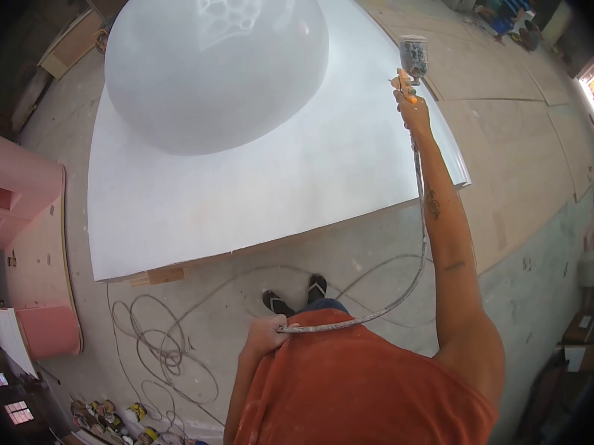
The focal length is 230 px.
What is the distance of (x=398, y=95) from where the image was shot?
1.458 ft

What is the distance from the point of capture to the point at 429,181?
15.29 inches

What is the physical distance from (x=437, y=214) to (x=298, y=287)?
3.732 ft

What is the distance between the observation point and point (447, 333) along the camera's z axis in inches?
8.67

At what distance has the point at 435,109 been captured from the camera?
0.72 m

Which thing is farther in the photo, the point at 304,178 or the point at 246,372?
the point at 304,178

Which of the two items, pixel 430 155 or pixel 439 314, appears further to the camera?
pixel 430 155

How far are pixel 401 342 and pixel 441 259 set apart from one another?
1.37 metres

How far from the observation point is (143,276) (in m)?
0.73

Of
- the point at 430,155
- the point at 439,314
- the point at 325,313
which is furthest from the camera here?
the point at 325,313

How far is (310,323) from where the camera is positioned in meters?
0.56

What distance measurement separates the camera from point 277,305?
4.553ft

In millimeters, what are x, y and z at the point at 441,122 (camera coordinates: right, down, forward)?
(580, -388, 710)

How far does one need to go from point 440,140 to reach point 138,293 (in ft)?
7.12

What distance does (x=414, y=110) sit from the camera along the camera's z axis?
40.4 cm

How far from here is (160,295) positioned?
56.31 inches

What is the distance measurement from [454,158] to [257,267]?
4.070ft

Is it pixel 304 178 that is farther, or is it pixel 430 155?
pixel 304 178

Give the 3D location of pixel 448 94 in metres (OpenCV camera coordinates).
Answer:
(1.410, -1.155, 1.503)

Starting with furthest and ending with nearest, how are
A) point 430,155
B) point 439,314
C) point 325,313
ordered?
point 325,313, point 430,155, point 439,314

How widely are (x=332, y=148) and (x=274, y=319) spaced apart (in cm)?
50.5

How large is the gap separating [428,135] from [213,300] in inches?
60.41

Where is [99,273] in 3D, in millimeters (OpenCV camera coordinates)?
(-806, 224, 656)
